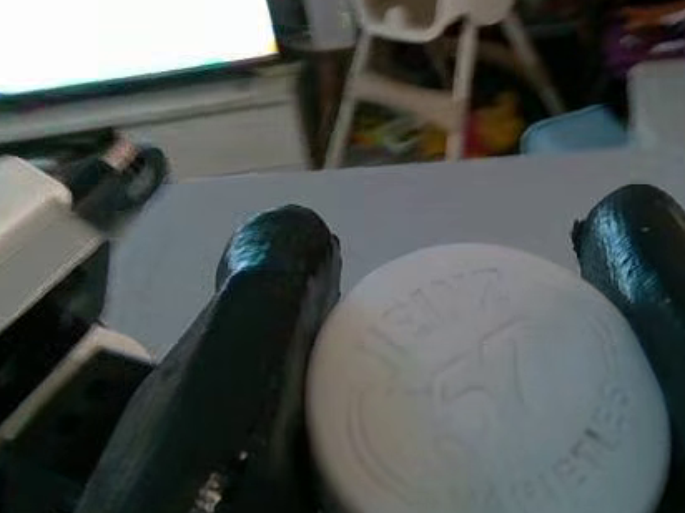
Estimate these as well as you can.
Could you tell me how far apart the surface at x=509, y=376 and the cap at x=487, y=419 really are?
0.5 centimeters
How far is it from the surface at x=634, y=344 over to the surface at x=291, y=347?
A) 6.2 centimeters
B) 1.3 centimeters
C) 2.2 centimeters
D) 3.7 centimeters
D)
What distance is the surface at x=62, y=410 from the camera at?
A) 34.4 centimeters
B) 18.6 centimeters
B)
